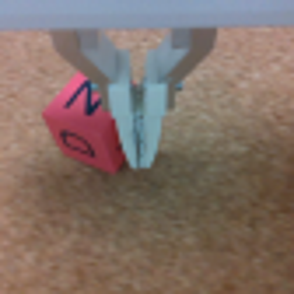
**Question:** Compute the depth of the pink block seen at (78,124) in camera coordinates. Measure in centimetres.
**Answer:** 16.6 centimetres

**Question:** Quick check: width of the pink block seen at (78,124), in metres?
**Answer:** 0.046 metres

